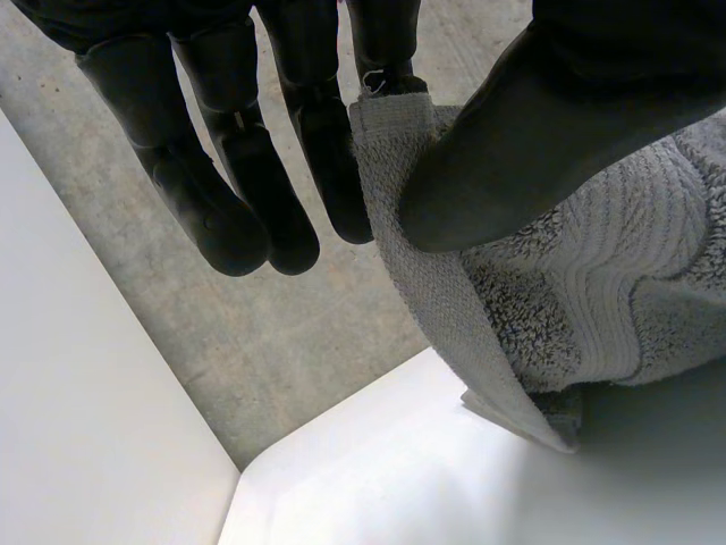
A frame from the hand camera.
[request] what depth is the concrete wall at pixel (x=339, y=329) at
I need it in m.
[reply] approx. 0.622 meters
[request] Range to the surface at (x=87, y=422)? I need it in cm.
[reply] approx. 38.7 centimeters
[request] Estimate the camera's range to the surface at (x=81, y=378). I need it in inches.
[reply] approx. 16.2 inches
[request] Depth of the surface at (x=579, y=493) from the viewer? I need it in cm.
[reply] approx. 25.0 centimeters
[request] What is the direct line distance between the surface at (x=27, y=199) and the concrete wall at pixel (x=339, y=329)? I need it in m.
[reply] approx. 0.400 meters
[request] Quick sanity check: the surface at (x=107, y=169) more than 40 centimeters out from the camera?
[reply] yes
